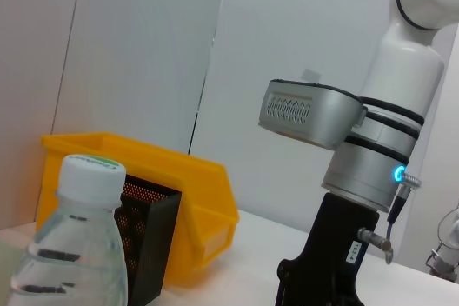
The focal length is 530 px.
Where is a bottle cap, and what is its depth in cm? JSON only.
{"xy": [91, 180], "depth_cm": 24.9}
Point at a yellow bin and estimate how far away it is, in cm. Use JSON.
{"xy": [209, 216], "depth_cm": 67.9}
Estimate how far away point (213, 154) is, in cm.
103.2
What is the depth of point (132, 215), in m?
0.482
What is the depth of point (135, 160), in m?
0.721
